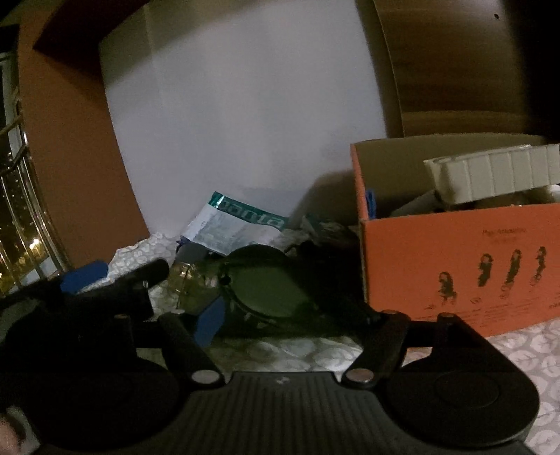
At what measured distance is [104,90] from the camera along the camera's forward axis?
0.353 meters

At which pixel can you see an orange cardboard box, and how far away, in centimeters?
(455, 259), 12.0 centimeters

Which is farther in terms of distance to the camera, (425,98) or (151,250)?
(151,250)

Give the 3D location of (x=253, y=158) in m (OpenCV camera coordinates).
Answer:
(-0.047, -0.128, 0.372)

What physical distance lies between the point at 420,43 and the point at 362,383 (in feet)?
1.157

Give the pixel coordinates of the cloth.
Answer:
(525,357)

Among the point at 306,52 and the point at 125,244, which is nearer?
the point at 306,52

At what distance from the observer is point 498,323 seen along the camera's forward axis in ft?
0.435

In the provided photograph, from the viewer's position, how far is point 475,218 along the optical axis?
106 millimetres

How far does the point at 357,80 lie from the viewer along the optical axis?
278mm

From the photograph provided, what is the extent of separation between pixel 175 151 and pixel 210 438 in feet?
1.454

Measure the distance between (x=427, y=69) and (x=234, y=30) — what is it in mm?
268

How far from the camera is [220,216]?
0.421 meters

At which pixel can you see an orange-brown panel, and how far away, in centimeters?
[77, 168], 32.1 centimeters

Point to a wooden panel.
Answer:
[437,63]

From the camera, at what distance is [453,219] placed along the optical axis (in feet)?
0.362

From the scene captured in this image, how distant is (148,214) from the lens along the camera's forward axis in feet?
1.554

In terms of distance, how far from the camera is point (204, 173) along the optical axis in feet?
1.326

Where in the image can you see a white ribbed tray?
(497, 172)

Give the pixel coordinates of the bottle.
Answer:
(186, 280)

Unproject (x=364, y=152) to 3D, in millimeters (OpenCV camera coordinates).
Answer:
(96, -110, 289)

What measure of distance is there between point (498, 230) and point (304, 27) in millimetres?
328

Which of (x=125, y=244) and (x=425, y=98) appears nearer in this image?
(x=425, y=98)
